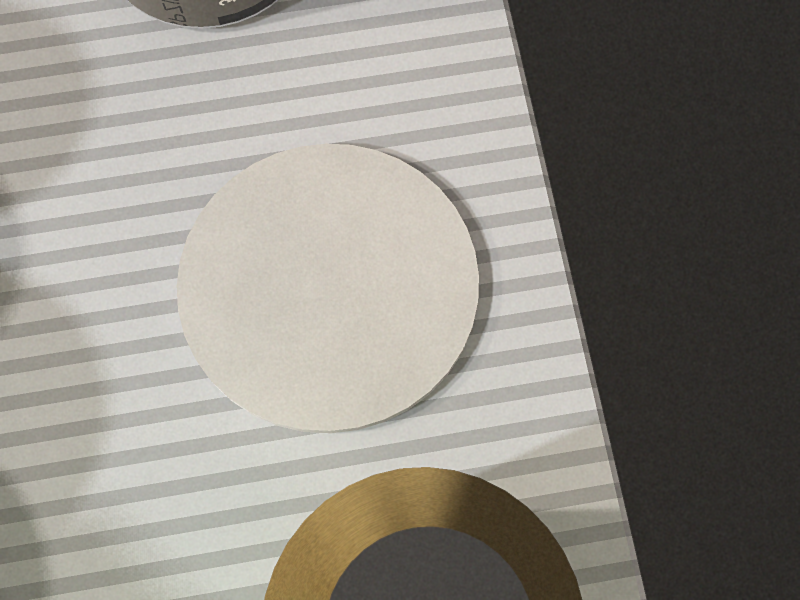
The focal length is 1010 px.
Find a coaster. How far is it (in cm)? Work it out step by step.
Pixel: (328, 288)
Opposite edges: (177, 288), (478, 288)
Apparent span = 478 − 177 = 301 px
Actual span ≈ 8.6 cm
Depth = focal length × actual span / apparent span = 1010 × 8.6 / 301 = 28.9 cm
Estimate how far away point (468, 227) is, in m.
0.296
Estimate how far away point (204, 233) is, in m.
0.291
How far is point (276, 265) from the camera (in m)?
0.288
